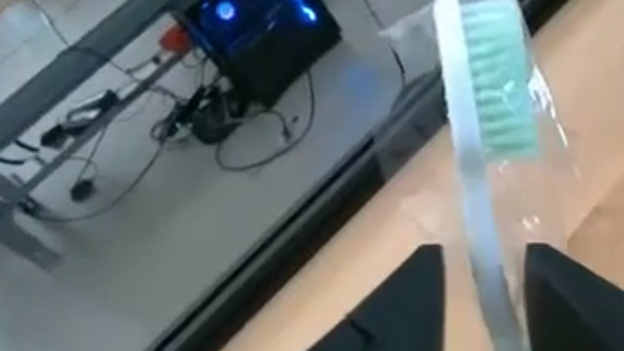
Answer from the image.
| farther-by point 294,164 vs point 503,155 | 1.94 metres |
| viewer distance to point 96,278 | 2.29 metres |
| point 63,239 depth (from camera) | 2.67 metres |
